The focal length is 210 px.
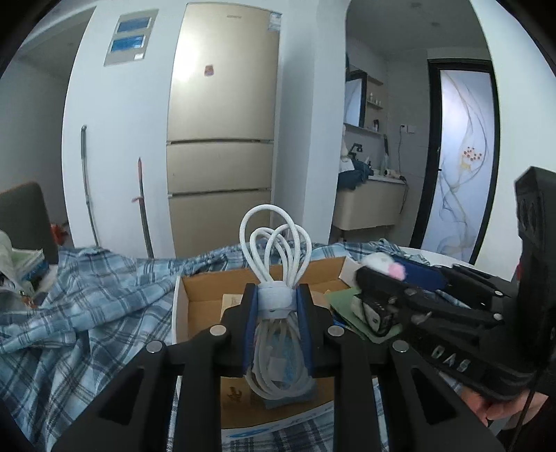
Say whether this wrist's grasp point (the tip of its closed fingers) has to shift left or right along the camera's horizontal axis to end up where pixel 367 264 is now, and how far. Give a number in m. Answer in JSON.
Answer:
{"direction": "right", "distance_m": 0.065}

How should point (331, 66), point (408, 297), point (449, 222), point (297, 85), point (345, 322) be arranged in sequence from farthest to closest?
point (449, 222) > point (297, 85) > point (331, 66) > point (345, 322) > point (408, 297)

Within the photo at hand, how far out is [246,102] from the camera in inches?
34.00

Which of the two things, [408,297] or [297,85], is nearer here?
[408,297]

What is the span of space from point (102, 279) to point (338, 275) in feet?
1.187

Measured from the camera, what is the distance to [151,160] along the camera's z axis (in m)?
1.191

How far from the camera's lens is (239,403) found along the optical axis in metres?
0.130

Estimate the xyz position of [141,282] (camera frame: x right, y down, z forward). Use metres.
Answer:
(-0.197, 0.069, 0.258)

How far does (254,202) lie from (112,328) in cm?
94.7

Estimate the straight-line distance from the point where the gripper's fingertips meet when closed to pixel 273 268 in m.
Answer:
0.133

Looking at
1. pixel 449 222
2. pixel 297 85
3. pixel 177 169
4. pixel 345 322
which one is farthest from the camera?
pixel 449 222

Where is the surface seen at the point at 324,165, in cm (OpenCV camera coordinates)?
(28.8, -42.8, 124.9)

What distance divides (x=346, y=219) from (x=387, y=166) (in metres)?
0.905

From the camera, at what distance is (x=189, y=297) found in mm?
239

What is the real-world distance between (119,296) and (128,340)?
0.063 m

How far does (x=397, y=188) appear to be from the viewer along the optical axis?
1.545 m

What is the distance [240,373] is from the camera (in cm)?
6.4

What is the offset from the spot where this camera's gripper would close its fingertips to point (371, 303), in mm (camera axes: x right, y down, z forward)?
(91, 31, 54)

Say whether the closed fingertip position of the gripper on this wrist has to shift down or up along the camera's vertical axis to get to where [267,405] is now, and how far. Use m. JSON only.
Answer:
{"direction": "down", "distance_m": 0.098}

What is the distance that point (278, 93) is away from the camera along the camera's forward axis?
4.501 feet

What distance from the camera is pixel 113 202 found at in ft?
3.804

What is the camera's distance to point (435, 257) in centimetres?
41.9

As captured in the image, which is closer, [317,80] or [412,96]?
[317,80]

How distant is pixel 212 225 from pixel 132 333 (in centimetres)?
88.4

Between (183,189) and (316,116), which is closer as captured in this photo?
(183,189)

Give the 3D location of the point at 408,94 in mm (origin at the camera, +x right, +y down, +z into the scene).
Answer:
(1304, -1401, 1488)

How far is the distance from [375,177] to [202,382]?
1.601 m
